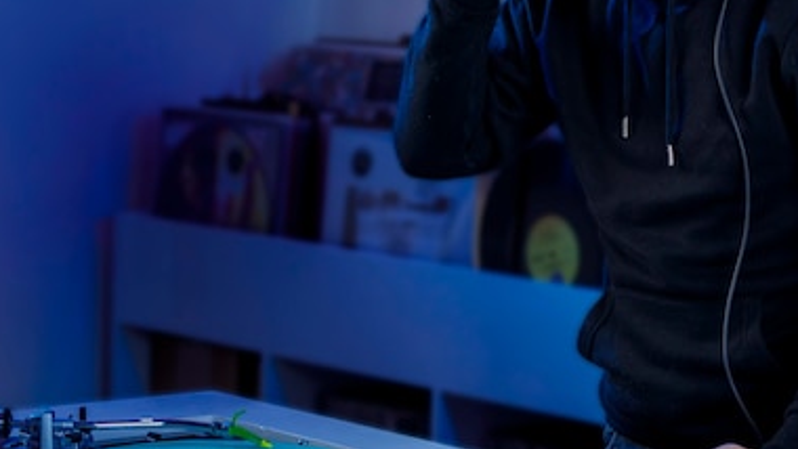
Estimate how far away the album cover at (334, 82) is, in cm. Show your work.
Opposite edges: (262, 72), (399, 87)
Real size ≈ 26.6 cm
Apparent size = √((399 − 262)² + (87 − 72)²) = 138 px
Focal length ≈ 2030 px
Depth = focal length × real size / apparent size = 2030 × 26.6 / 138 = 391.3 cm
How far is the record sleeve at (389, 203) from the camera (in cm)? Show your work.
Opposite edges: (322, 194), (475, 194)
Real size ≈ 26.2 cm
Apparent size = 475 − 322 = 153 px
Depth = focal length × real size / apparent size = 2030 × 26.2 / 153 = 347.6 cm
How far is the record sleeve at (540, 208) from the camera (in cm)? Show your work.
Opposite edges: (551, 129), (551, 282)
Real size ≈ 24.8 cm
Apparent size = 282 − 129 = 153 px
Depth = focal length × real size / apparent size = 2030 × 24.8 / 153 = 329.0 cm
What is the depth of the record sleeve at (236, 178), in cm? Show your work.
Opposite edges: (157, 171), (320, 170)
Real size ≈ 29.4 cm
Apparent size = √((320 − 157)² + (171 − 170)²) = 163 px
Depth = focal length × real size / apparent size = 2030 × 29.4 / 163 = 366.1 cm
